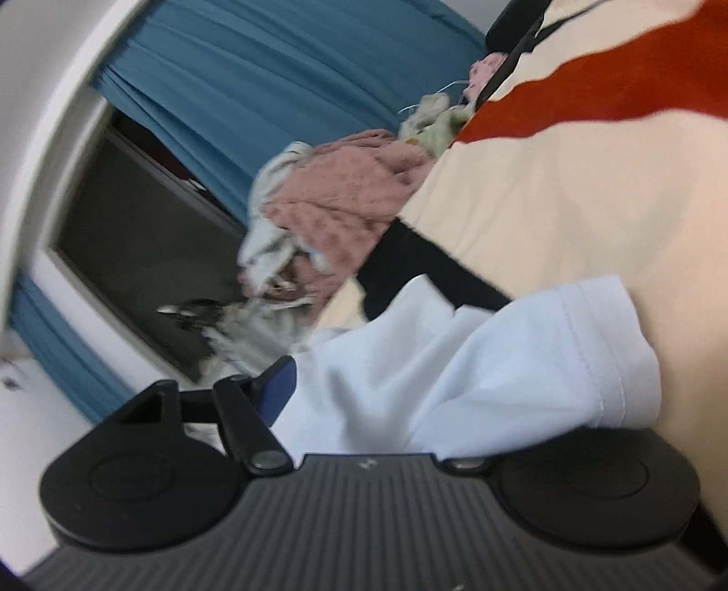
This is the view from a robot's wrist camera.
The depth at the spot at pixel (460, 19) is 1.3 metres.
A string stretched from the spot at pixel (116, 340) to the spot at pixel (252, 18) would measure 1.9 metres.
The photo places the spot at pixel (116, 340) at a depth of 1.6 metres.
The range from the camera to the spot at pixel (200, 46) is 1.2 metres.
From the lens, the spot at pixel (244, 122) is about 1.3 metres away.
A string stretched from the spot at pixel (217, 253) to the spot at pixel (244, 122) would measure 0.7 metres.
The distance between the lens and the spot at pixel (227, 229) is 1.6 metres.
